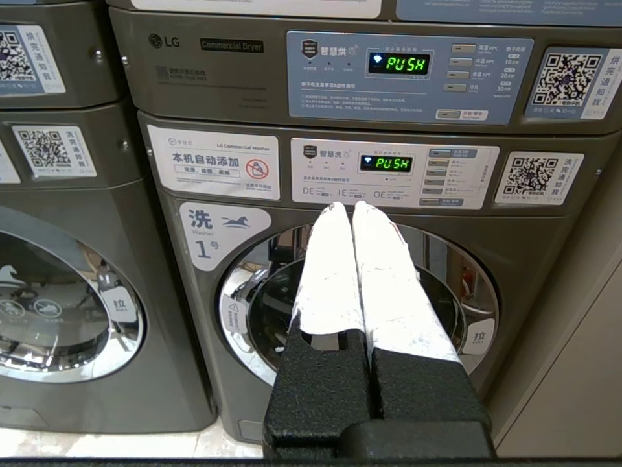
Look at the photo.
[request] would the dryer panel located at (404, 78) be more than 50 mm across
[reply] Yes.
[request] Guess the length of the dryer panel located at (404, 78). I need it in millimeters. No need to be exact. Use a full sentence.
[reply] The physical length of the dryer panel located at (404, 78) comes to roughly 278 mm.
[request] Which one's further back, the dryer panel located at (404, 78) or the washer panel located at (392, 172)? Use a full sentence.
[reply] Between the dryer panel located at (404, 78) and the washer panel located at (392, 172), the object deeper in the scene is the washer panel.
[request] What's the length of the vector from the dryer panel located at (404, 78) to the washer panel located at (392, 172), in millimeters? No need to be exact. Use a full sentence.
[reply] A straight line from the dryer panel located at (404, 78) to the washer panel located at (392, 172) would be 131 mm long.
